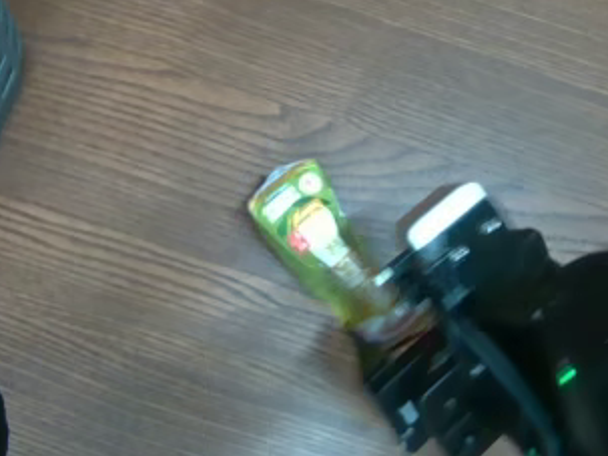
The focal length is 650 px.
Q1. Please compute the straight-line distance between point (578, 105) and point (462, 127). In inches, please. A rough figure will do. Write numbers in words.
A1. four inches

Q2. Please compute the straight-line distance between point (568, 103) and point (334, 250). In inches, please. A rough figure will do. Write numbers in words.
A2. nine inches

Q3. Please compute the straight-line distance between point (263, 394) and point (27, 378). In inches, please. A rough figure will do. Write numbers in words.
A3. six inches

